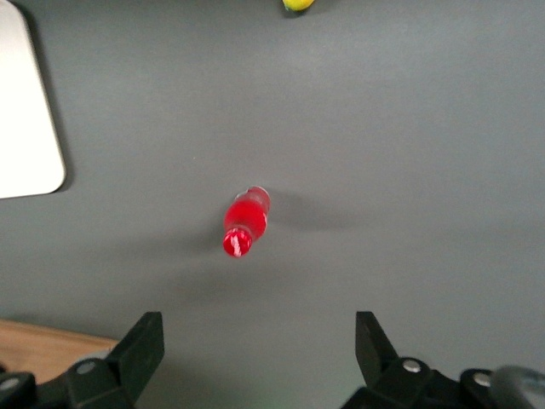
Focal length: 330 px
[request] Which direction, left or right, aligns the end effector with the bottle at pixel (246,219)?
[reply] My answer: left.
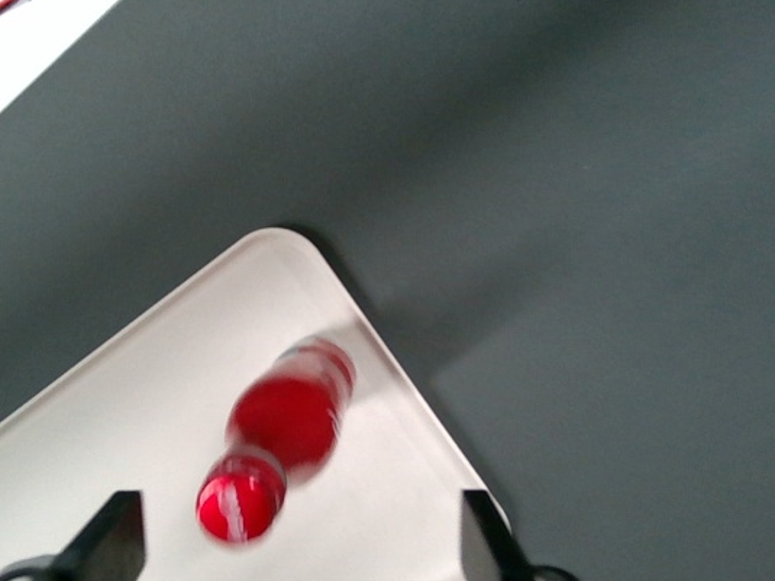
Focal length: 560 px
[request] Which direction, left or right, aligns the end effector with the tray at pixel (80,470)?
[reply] My answer: left.
